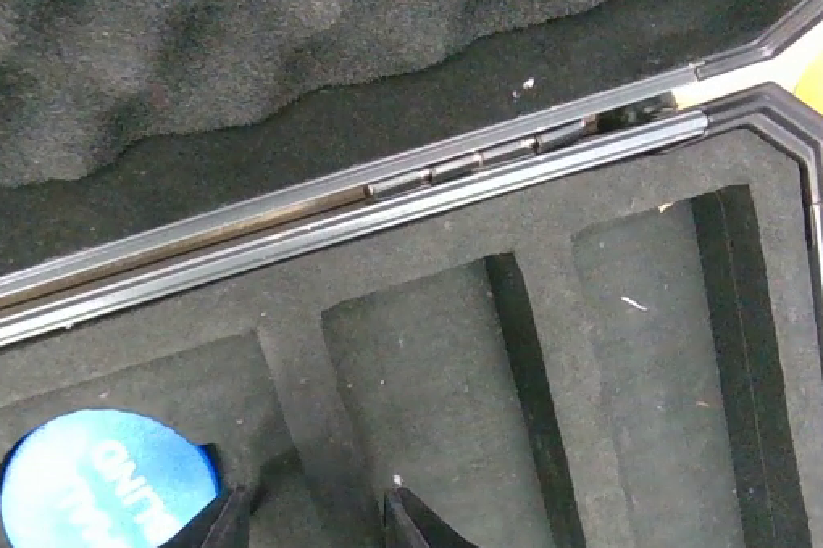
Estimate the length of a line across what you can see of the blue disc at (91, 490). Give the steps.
Actual span ≈ 4.4 cm
Opposite edges: (8, 539), (182, 438)
Span in the image = √((182 − 8)² + (539 − 438)²) = 201 px
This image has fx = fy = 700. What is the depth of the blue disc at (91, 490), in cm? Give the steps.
Distance = focal length × actual span ÷ span in the image = 700 × 4.4 ÷ 201 = 15.3 cm
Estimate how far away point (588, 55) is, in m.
0.132
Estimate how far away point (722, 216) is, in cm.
15.5
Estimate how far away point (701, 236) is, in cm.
16.3
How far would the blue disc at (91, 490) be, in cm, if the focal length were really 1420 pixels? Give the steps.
Distance = focal length × actual span ÷ span in the image = 1420 × 4.4 ÷ 201 = 31.1 cm
